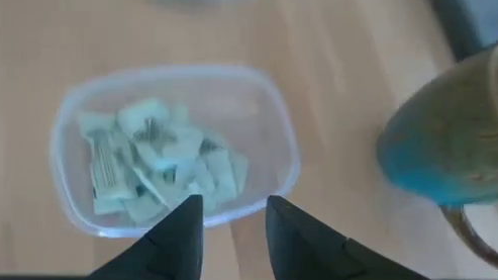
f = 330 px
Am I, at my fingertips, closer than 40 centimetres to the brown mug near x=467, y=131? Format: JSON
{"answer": true}
